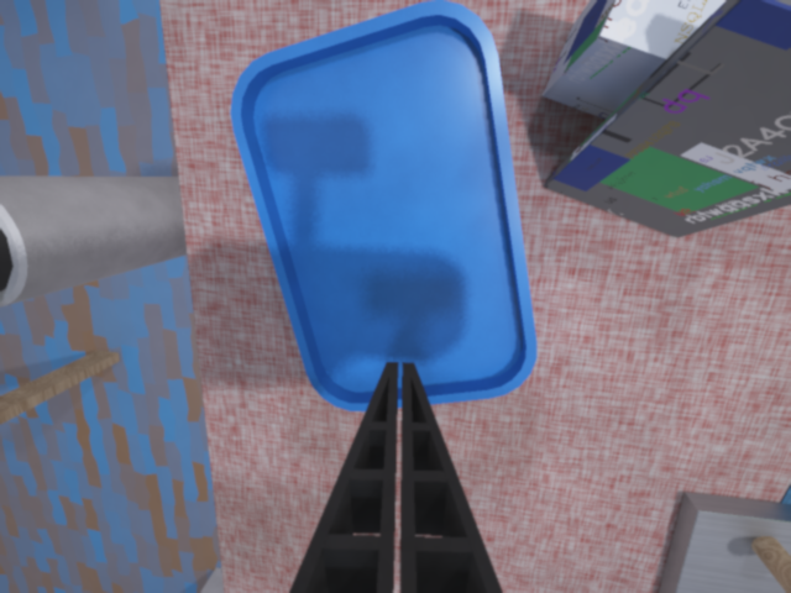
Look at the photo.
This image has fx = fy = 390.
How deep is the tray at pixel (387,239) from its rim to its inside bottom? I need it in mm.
14
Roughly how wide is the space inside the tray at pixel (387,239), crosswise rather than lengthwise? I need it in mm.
130
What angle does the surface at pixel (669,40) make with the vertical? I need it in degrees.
90
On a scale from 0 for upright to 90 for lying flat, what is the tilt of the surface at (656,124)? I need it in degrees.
21
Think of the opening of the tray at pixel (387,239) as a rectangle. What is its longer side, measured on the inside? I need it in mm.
197
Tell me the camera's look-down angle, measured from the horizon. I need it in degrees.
71
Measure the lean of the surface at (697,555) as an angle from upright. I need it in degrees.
90
